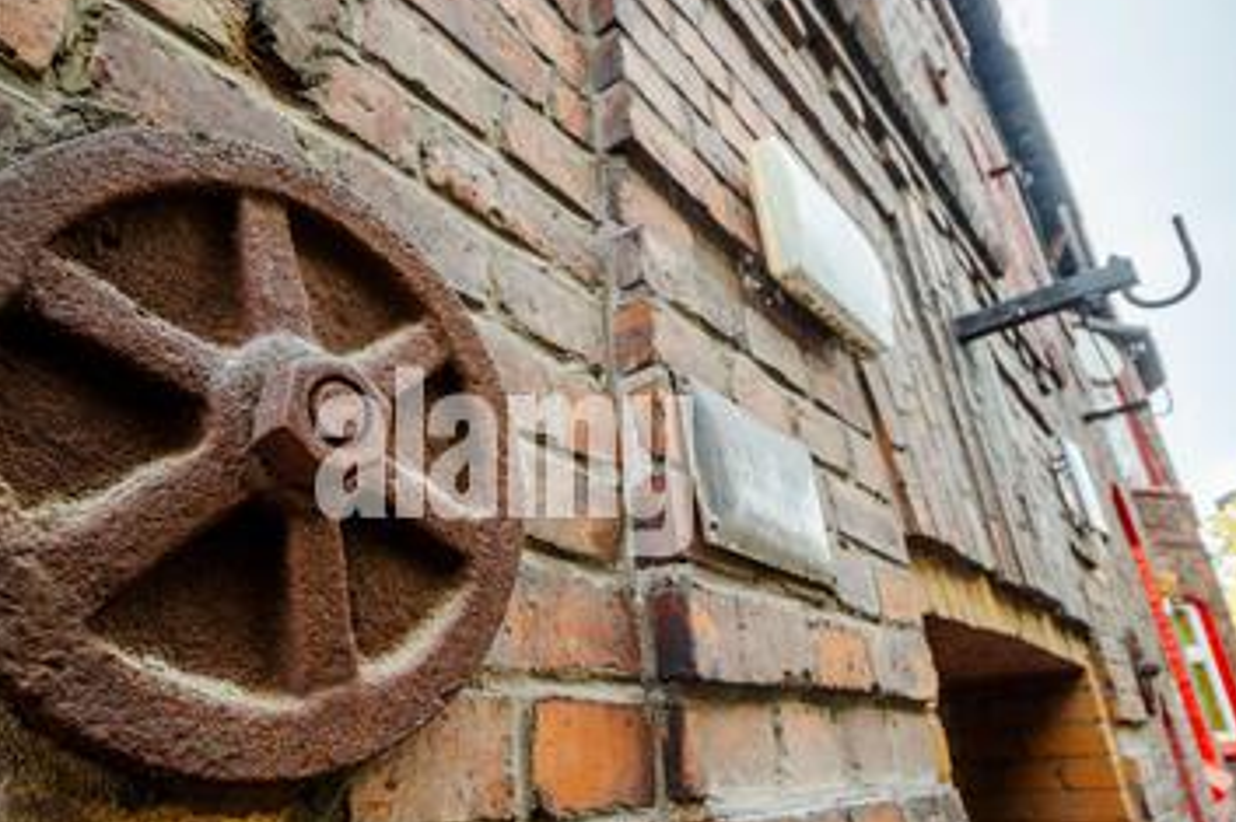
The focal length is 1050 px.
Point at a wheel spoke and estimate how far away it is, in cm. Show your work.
Location: (138, 526)
Edges: (50, 571), (232, 470)
Apparent size = √((232 - 50)² + (571 - 470)²) = 208 px
Physical size ≈ 8.2 cm
Depth = focal length · physical size / apparent size = 1050 · 8.2 / 208 = 41.4 cm
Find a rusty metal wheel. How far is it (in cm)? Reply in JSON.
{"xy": [180, 463], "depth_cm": 42.8}
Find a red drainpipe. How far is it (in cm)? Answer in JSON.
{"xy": [1181, 753], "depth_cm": 247.9}
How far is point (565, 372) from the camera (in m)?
0.704
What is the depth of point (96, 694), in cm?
37.9
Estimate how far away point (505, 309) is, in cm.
67.3
